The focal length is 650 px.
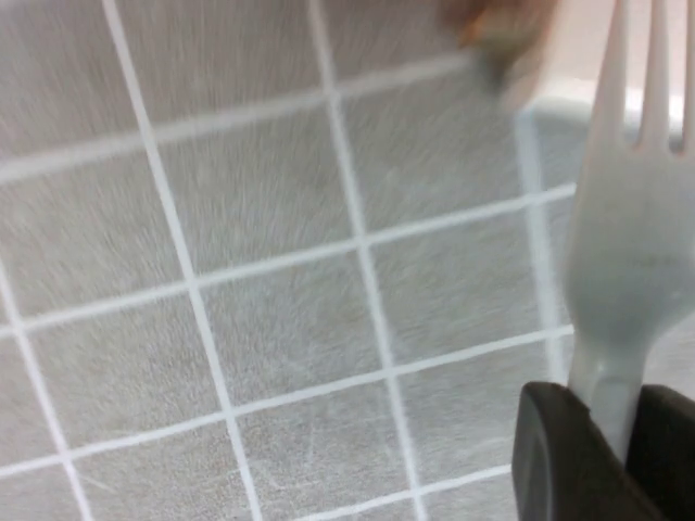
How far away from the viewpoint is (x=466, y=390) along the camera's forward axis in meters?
0.23

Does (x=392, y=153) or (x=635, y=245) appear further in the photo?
(x=392, y=153)

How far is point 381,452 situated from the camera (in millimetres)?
226

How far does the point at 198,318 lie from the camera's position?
0.21m

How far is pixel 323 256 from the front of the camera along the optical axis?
0.702 ft

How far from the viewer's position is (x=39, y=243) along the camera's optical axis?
0.673ft

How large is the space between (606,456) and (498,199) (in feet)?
0.45

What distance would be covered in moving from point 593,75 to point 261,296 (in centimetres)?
11.9

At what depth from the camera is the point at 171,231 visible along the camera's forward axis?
0.21 metres

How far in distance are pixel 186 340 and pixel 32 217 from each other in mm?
60

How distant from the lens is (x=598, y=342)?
105 mm

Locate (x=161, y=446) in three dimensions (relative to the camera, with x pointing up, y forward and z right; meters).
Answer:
(-0.060, 0.221, -0.061)

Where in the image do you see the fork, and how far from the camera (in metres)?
[635,270], 0.105 metres

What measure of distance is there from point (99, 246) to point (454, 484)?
14.3 cm

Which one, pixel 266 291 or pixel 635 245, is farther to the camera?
pixel 266 291

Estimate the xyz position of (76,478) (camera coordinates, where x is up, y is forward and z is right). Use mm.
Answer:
(-70, 221, -89)

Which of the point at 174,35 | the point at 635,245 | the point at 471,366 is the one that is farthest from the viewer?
the point at 471,366

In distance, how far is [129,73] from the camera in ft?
0.65
